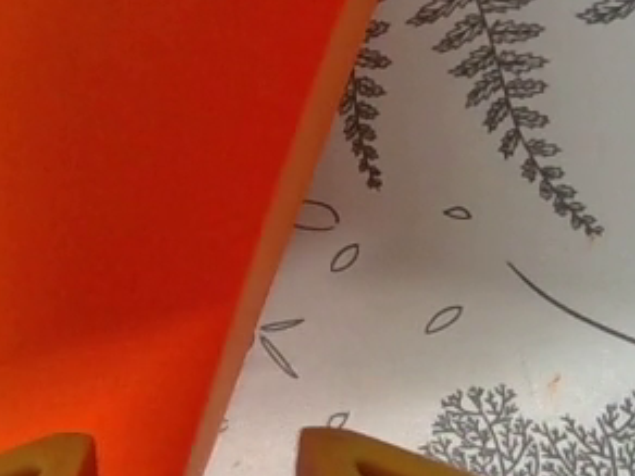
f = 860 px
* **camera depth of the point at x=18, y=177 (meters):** 0.109
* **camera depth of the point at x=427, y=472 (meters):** 0.085
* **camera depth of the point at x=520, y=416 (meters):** 0.124
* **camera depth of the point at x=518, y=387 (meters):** 0.123
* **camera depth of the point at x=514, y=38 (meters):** 0.109
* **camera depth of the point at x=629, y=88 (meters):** 0.110
